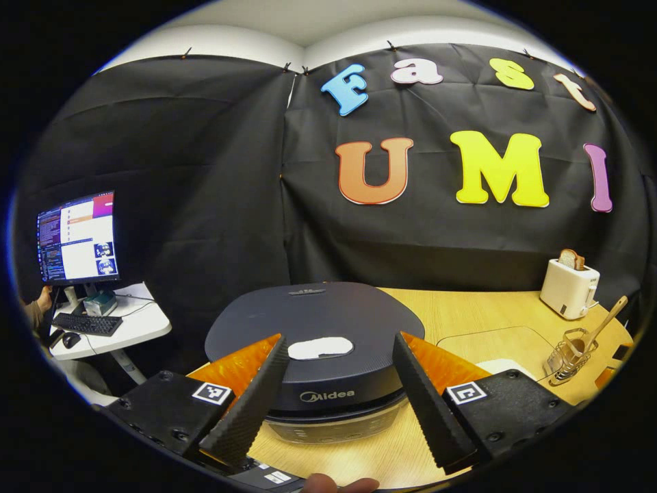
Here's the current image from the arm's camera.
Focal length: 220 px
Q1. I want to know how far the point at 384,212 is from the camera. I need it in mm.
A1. 723 millimetres

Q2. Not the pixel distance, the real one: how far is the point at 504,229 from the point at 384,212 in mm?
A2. 416 millimetres

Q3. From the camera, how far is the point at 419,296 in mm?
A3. 654 millimetres

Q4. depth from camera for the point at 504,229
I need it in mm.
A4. 512 millimetres

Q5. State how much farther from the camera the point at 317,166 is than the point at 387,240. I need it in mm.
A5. 136 millimetres

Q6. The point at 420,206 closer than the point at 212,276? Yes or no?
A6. Yes

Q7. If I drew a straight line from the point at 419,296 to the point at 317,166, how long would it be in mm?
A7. 700 millimetres

